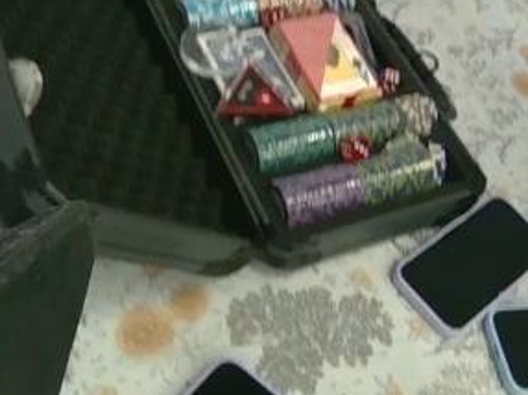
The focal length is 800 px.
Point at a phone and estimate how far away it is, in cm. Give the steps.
Position in the image: (460, 272)
Opposite edges: (439, 232), (500, 294)
Span in the image = √((500 − 439)² + (294 − 232)²) = 87 px
True span ≈ 7.1 cm
Depth = focal length × true span / span in the image = 800 × 7.1 / 87 = 65.3 cm
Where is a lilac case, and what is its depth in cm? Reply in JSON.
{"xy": [209, 370], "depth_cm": 55.4}
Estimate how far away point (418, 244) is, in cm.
67.9
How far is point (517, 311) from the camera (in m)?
0.65
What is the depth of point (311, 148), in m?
0.64
